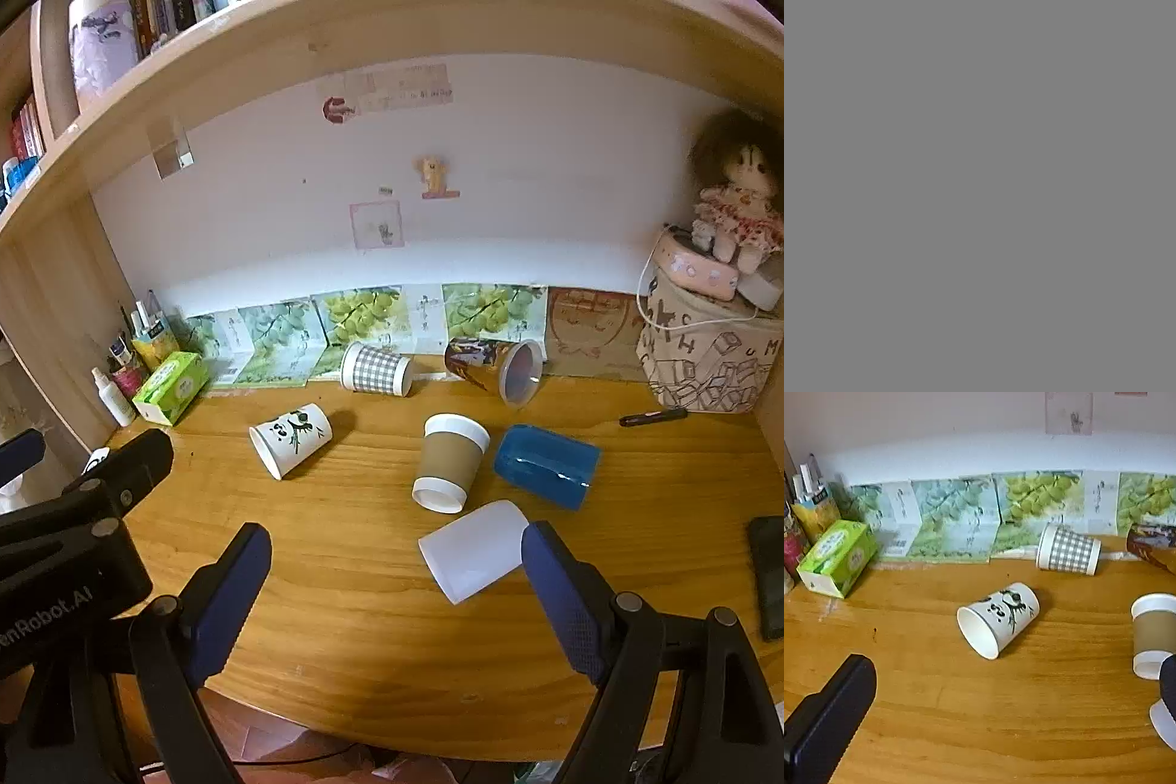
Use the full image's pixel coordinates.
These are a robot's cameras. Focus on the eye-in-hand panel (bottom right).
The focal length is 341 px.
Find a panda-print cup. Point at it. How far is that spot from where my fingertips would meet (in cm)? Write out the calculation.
Where the fingertips would meet: pixel (1013, 649), depth ≈ 13.1 cm
Panda-print cup: pixel (1000, 619), depth ≈ 38.1 cm
Forward = object depth − fingertip depth = 38.1 − 13.1 = 25.0 cm
Right of the fingertips ≈ -1.5 cm
Down from the fingertips ≈ 3.2 cm
Straight-line distance = √(forward² + right² + down²) = √(25.0² + (-1.5)² + 3.2²) = 25.2 cm
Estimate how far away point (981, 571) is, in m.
0.53
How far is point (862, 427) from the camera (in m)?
0.52
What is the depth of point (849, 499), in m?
0.62
